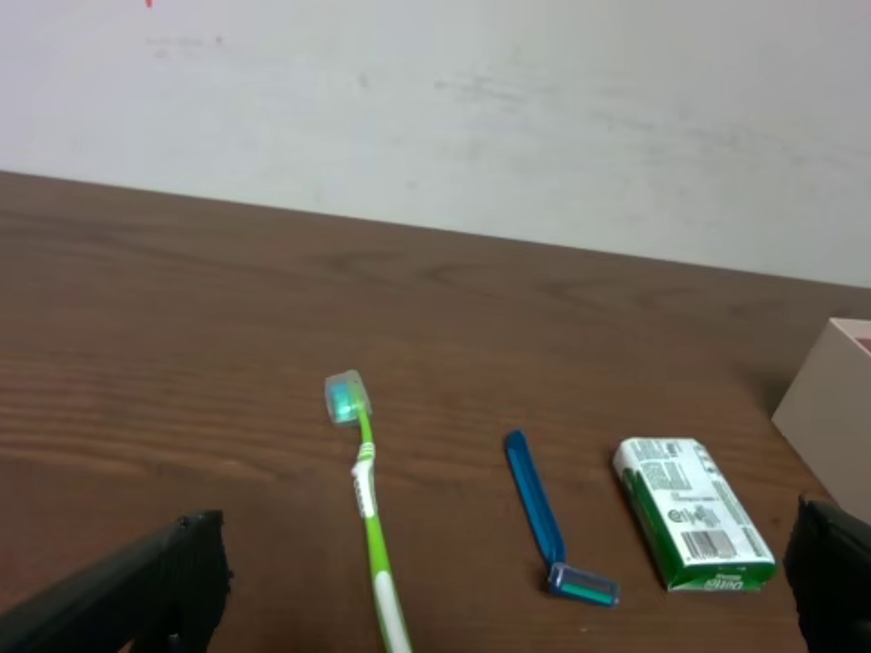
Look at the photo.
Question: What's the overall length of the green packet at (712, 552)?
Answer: 0.085 m

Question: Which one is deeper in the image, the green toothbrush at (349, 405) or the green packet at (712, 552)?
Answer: the green toothbrush

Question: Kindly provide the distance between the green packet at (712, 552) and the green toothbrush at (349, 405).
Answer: 0.210 m

